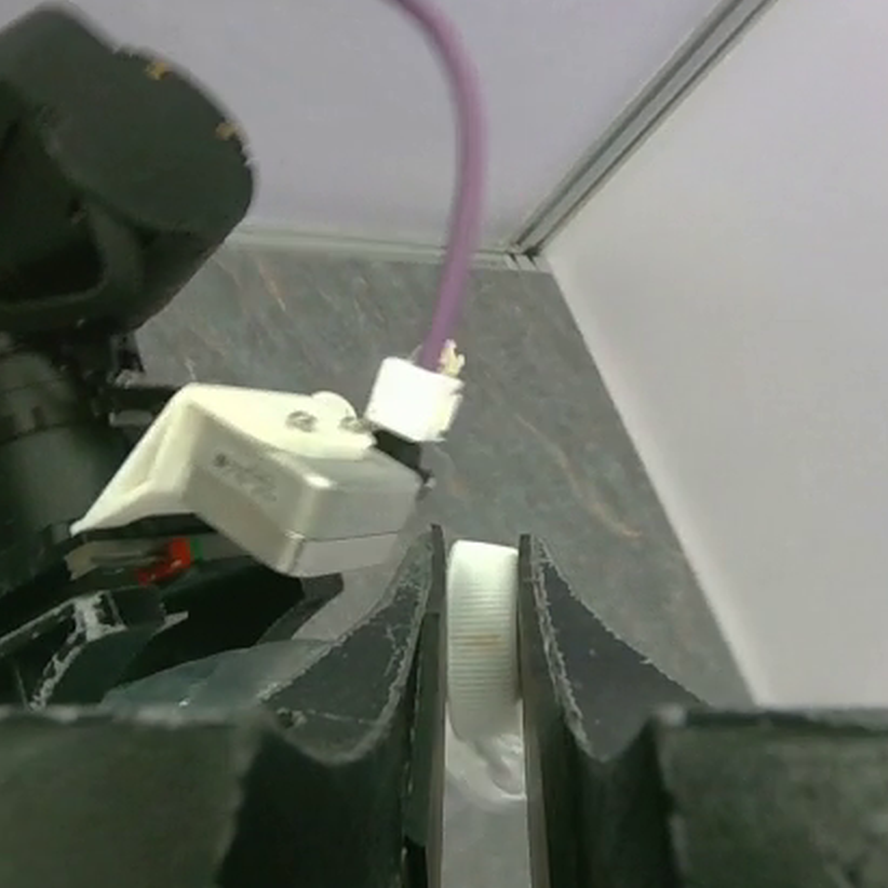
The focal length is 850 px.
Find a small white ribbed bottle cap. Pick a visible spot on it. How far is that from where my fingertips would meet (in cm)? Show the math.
Where the fingertips would meet: pixel (486, 554), depth ≈ 14.9 cm
Small white ribbed bottle cap: pixel (485, 670), depth ≈ 12.6 cm
Forward = object depth - fingertip depth = 12.6 - 14.9 = -2.3 cm
Right of the fingertips ≈ 0.0 cm
Down from the fingertips ≈ 1.4 cm
Distance = √(forward² + right² + down²) = √((-2.3)² + 0.0² + 1.4²) = 2.7 cm
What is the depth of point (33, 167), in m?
0.198
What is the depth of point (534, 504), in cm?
81.5
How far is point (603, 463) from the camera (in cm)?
90.8
